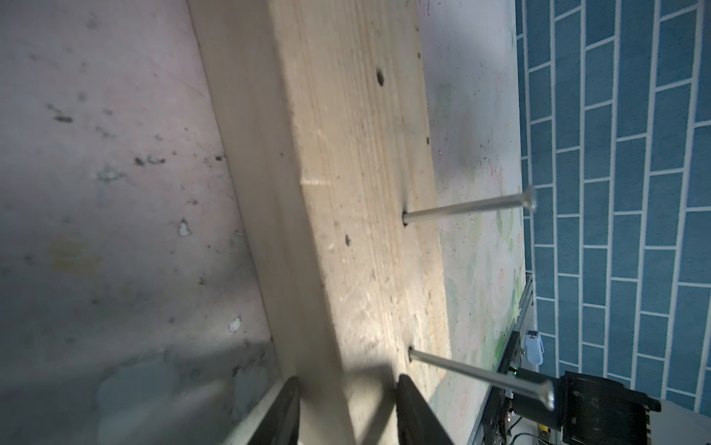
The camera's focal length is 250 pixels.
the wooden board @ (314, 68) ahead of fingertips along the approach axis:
21 mm.
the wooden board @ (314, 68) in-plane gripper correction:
9 mm to the left, then 96 mm up.
